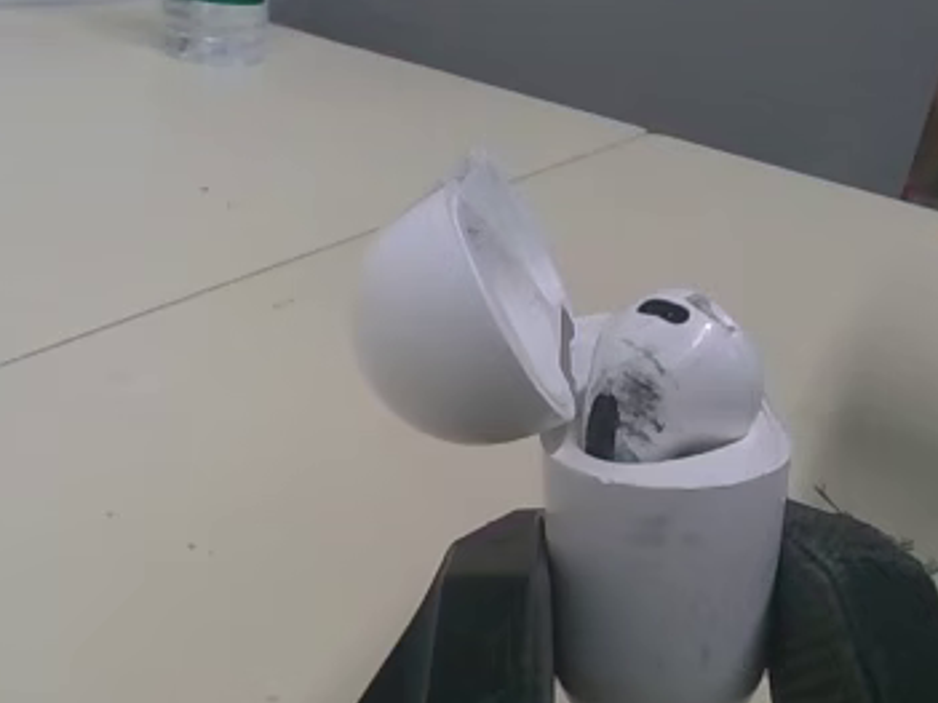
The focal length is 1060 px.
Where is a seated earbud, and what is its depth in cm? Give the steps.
Position in the image: (666, 375)
Edge pixels: (586, 392), (757, 357)
Apparent size = √((757 − 586)² + (392 − 357)²) = 175 px
Real size ≈ 1.4 cm
Depth = focal length × real size ÷ apparent size = 1060 × 1.4 ÷ 175 = 8.5 cm
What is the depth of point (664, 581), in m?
0.080
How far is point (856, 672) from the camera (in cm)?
6.8
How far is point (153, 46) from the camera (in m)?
0.646
